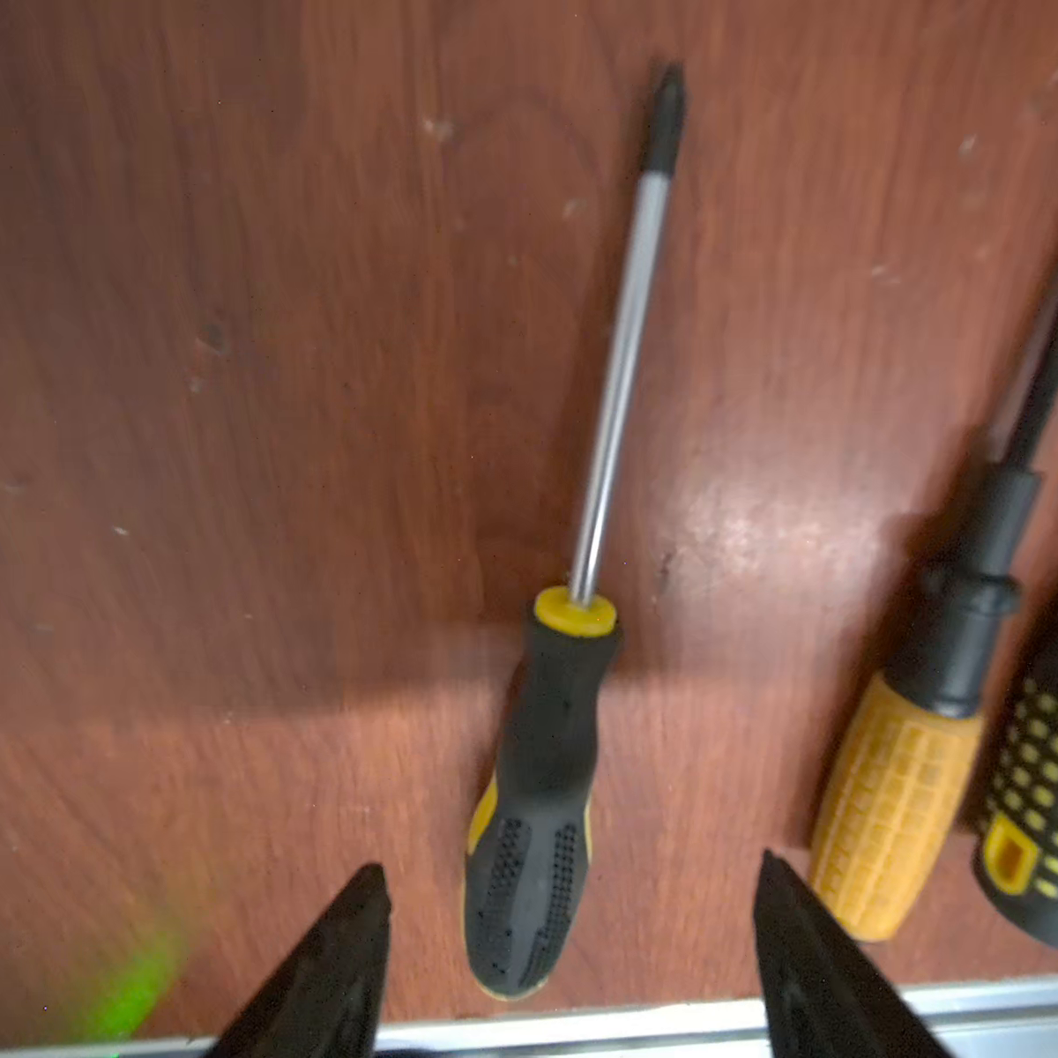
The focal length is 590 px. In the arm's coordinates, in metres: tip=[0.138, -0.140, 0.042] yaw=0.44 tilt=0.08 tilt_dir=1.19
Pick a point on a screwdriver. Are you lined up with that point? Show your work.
Screwdriver: pixel (528, 835)
Where the gripper would land: (567, 801)
Gap right in the picture ≈ -0.007 m
Gap up in the picture ≈ -0.006 m
Picture right, in the arm's axes = (cos(yaw), sin(yaw)) = (cos(0.44), sin(0.44)) = (0.905, 0.426)
Picture up, in the arm's axes = (-sin(yaw), cos(yaw)) = (-0.426, 0.905)
Move = gap right * picture right + gap up * picture up = -0.007 * (0.905, 0.426) + (-0.006) * (-0.426, 0.905) = (-0.004, -0.008) m
Goal = tip + move = (0.138, -0.140) + (-0.004, -0.008) = (0.134, -0.148) m
Length of the move = sqrt((-0.004)^2 + (-0.008)^2) = 0.009 m
Lined up (within 0.02 m)? 0.009 < 0.02, so yes
